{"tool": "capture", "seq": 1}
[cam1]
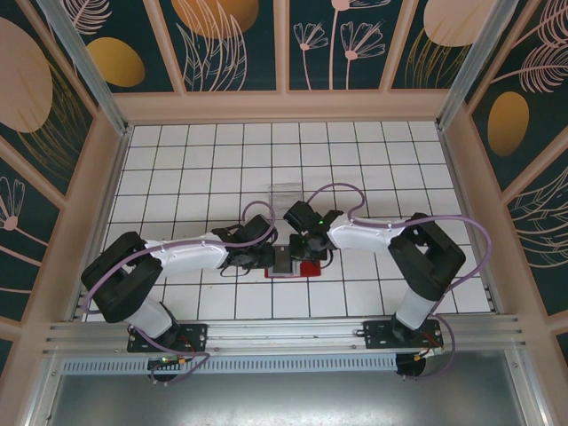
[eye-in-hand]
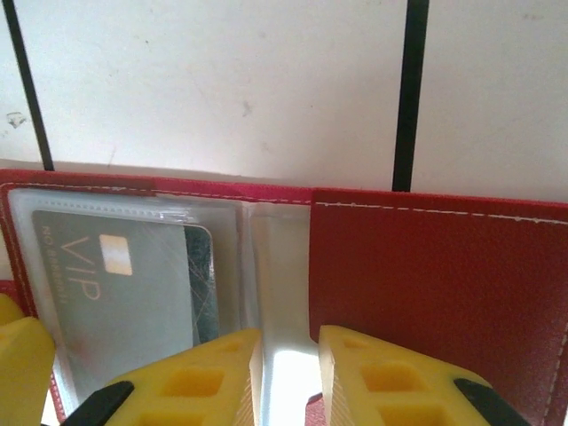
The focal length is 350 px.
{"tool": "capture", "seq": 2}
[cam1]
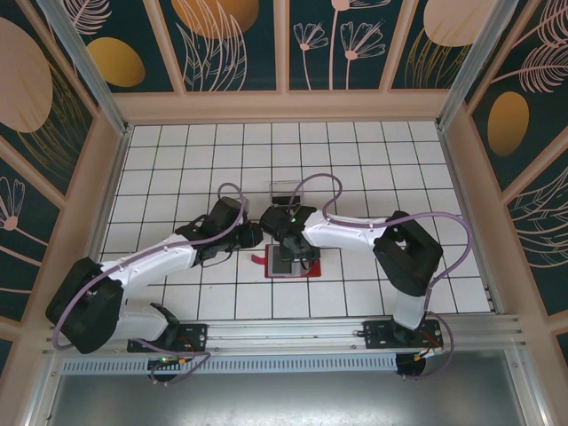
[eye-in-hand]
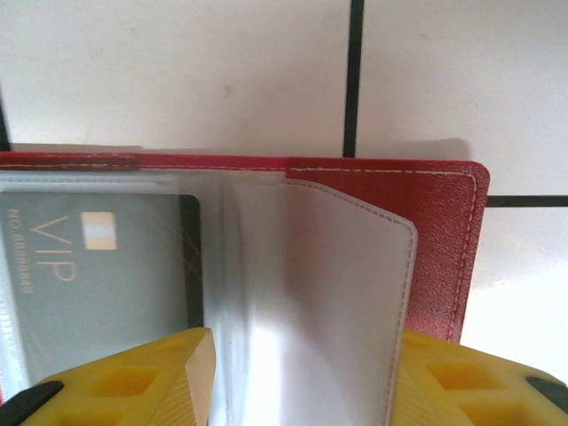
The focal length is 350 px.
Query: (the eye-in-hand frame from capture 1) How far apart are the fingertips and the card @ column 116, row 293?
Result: Approx. 2.0 in
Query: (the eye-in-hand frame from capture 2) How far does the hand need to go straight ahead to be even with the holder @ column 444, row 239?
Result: Approx. 0.9 in
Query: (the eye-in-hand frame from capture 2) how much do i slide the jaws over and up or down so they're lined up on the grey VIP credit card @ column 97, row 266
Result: 2.2 in to the left and 0.6 in up
